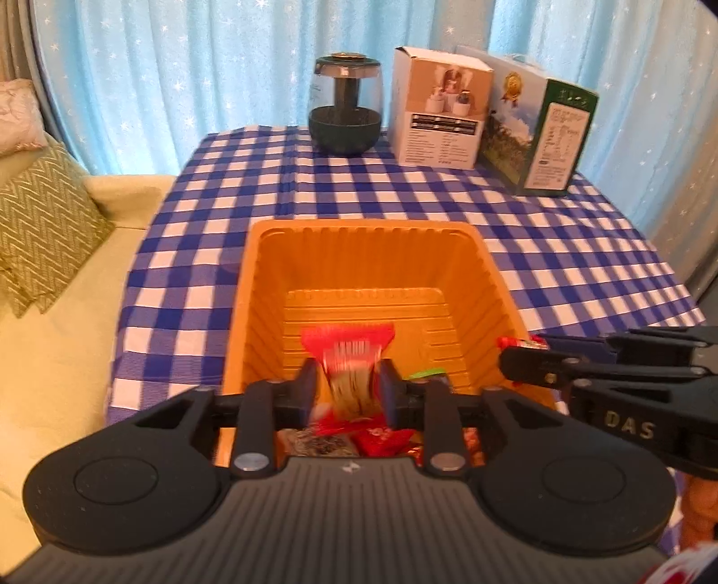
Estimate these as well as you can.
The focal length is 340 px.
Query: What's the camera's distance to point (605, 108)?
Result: Around 596 millimeters
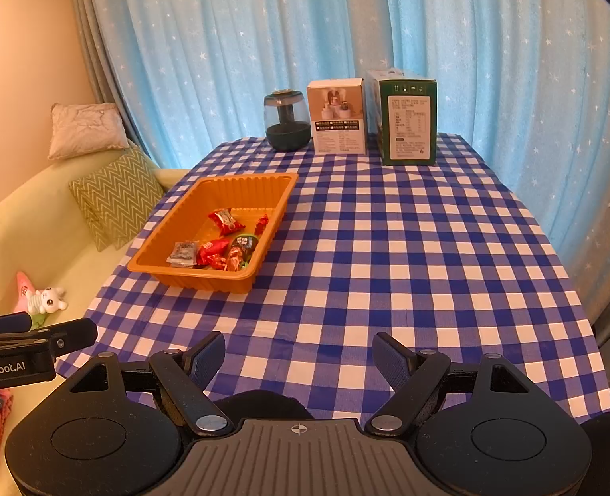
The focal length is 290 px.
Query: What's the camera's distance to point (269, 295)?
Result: Around 408 millimeters
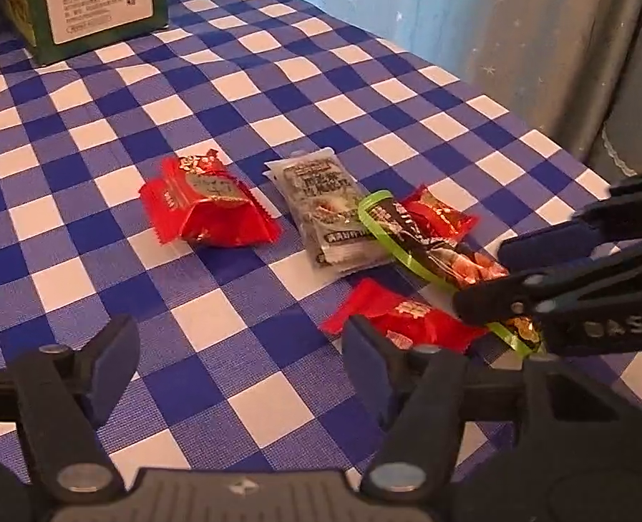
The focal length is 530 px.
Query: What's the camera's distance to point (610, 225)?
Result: Around 220 millimeters
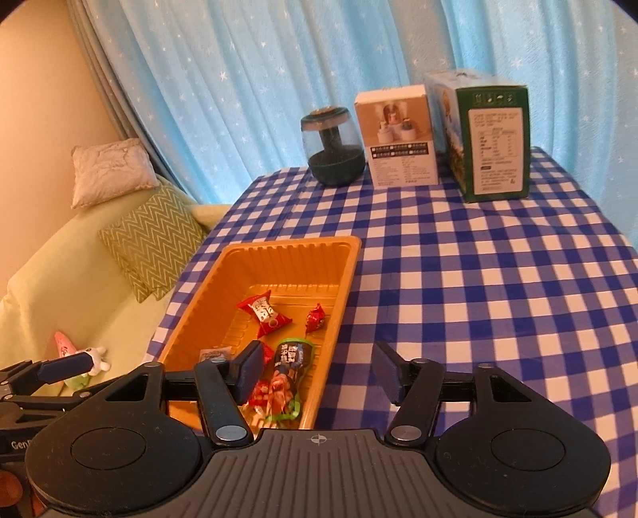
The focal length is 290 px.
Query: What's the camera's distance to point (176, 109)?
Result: Around 1033 millimeters
